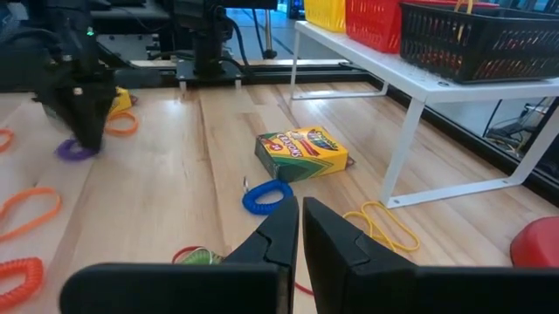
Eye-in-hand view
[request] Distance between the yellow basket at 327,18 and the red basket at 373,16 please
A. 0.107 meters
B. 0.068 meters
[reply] A
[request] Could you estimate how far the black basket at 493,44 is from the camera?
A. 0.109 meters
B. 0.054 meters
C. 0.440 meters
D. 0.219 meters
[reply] D
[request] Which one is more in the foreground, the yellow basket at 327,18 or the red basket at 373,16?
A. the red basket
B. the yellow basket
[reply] A
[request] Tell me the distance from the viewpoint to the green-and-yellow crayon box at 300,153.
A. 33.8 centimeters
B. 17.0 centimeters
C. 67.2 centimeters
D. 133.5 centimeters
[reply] A
